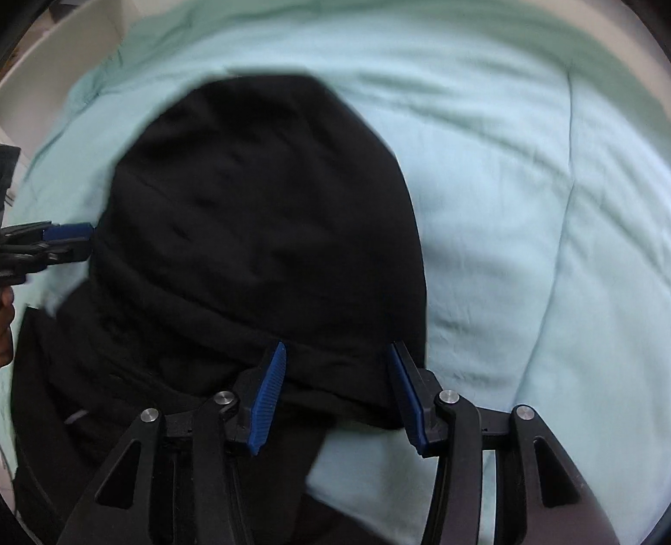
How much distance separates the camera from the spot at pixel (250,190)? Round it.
It's roughly 13 cm from the lens.
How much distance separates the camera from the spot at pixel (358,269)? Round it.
It's roughly 12 cm from the lens.
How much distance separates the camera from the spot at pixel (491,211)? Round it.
It's roughly 14 cm from the lens.
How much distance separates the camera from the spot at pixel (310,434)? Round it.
It's roughly 11 cm from the lens.
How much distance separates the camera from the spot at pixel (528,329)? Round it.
It's roughly 11 cm from the lens.
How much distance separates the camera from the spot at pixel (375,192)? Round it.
It's roughly 13 cm from the lens.
